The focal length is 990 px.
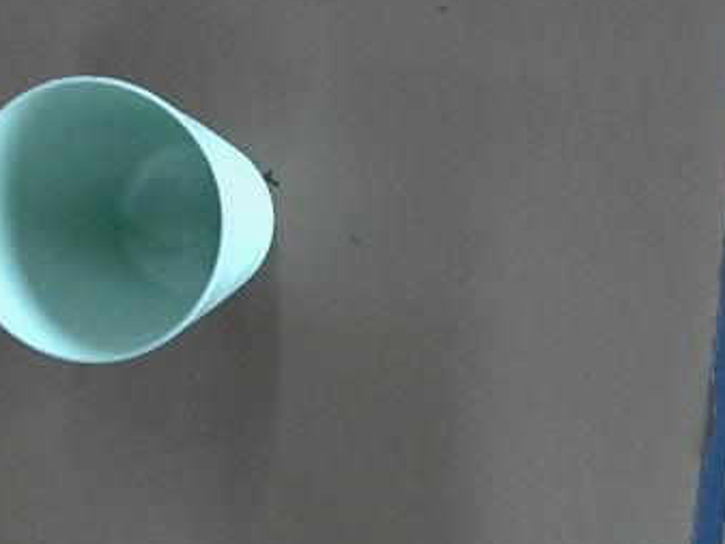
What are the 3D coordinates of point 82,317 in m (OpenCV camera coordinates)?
(-0.083, 0.013, 0.308)

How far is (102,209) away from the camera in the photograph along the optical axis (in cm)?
35.1

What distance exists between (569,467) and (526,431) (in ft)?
0.065

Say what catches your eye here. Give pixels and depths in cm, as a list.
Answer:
- green cup [110,218]: 35.5 cm

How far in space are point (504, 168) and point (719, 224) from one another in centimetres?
7.6

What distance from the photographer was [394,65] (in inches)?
13.52

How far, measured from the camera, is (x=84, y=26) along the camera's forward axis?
0.362 meters

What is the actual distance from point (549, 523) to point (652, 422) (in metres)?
0.051

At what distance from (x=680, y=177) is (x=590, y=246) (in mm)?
39

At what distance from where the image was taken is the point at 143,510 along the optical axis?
0.371 metres

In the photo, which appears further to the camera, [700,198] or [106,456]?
[106,456]

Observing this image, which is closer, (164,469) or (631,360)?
(631,360)

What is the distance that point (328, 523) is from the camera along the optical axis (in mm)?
359

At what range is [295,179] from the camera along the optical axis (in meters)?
0.353

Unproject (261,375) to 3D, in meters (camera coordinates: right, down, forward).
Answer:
(-0.035, 0.037, 0.360)

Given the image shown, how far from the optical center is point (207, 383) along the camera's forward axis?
14.32 inches

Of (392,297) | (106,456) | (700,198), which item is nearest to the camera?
(700,198)

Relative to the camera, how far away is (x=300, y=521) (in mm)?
361
